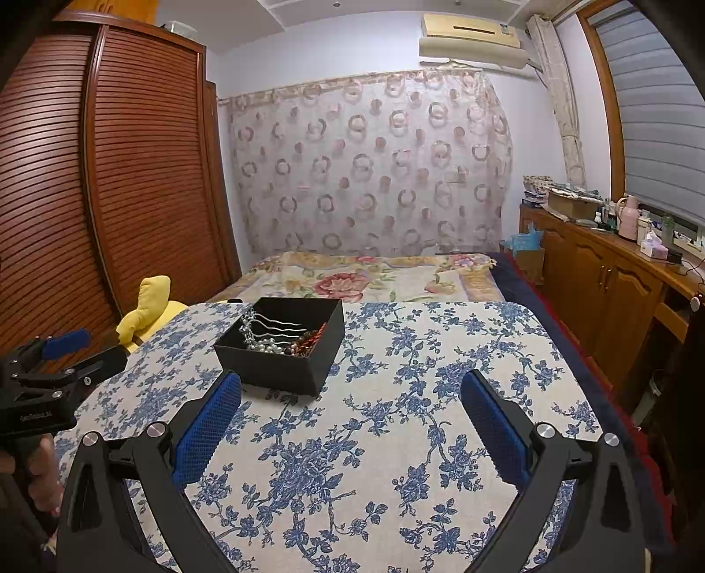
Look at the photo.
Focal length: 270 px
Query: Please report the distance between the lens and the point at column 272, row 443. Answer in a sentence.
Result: I'd say 0.23 m.
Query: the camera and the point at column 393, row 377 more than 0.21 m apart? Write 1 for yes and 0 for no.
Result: 1
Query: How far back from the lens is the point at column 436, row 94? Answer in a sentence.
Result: It's 1.58 m away.
